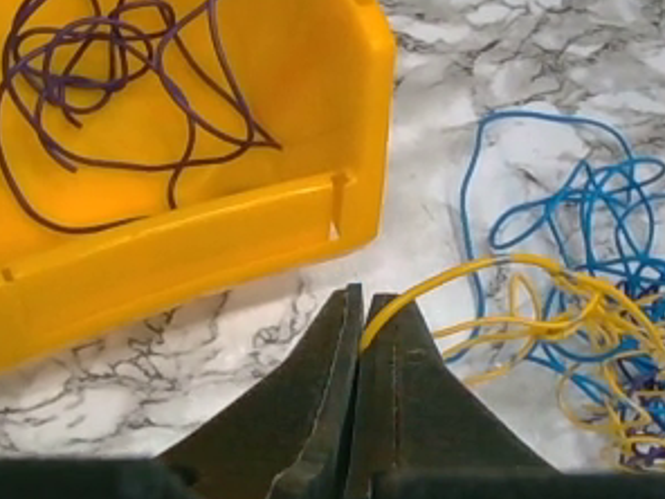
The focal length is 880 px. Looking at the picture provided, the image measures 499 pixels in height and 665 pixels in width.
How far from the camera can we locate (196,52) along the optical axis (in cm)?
29.6

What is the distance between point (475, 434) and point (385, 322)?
0.142ft

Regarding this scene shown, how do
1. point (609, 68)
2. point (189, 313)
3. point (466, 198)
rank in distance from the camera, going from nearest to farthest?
point (189, 313) < point (466, 198) < point (609, 68)

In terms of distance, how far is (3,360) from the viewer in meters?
0.217

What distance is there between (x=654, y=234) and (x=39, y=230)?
0.239 m

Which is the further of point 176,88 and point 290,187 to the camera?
point 176,88

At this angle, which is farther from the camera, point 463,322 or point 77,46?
point 463,322

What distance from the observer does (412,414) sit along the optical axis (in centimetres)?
9.3

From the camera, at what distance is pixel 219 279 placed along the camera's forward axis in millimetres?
244

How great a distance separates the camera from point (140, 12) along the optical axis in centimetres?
28.9

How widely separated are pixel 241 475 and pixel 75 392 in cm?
18.5

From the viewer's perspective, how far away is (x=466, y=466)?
0.259 feet

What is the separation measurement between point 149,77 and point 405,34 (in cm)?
10.7

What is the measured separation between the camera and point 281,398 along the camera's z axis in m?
0.099

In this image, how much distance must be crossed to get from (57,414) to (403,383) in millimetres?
167

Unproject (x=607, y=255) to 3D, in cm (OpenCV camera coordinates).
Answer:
(11.0, 0.2, 34.3)

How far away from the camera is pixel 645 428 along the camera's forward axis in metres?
0.305

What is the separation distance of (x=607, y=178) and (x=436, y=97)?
82mm

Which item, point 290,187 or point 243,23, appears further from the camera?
point 243,23

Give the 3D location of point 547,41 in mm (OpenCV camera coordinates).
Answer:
(93, -90, 371)

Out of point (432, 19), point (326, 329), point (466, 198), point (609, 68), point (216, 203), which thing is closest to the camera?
point (326, 329)

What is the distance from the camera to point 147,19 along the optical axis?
28.9cm

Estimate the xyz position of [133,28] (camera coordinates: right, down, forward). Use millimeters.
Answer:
(-58, -65, 259)
